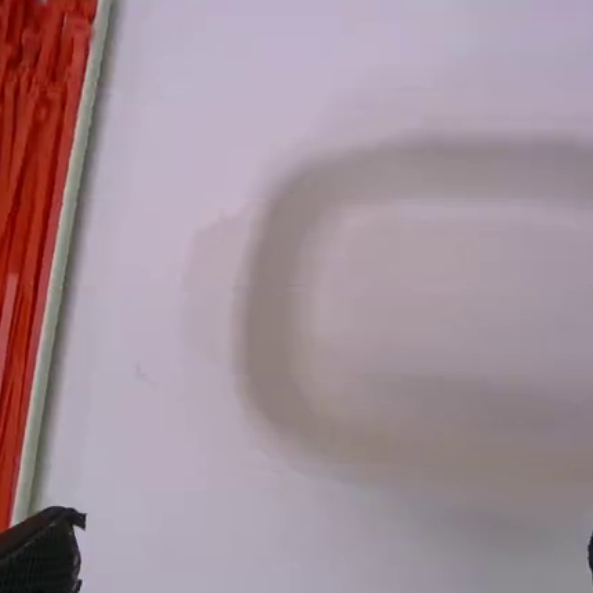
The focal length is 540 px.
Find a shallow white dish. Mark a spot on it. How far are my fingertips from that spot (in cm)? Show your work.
Where the fingertips would meet: at (339, 535), depth ≈ 9.5 cm
Shallow white dish: at (486, 317), depth ≈ 24.0 cm
Ahead = object depth - fingertip depth = 24.0 - 9.5 = 14.5 cm
Right of the fingertips ≈ 6.6 cm
Down from the fingertips ≈ -4.3 cm
Total distance = sqrt(ahead^2 + right^2 + down^2) = sqrt(14.5^2 + 6.6^2 + (-4.3)^2) = 16.5 cm
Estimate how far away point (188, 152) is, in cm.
29.3
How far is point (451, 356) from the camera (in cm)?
24.2
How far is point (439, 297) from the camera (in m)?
0.25
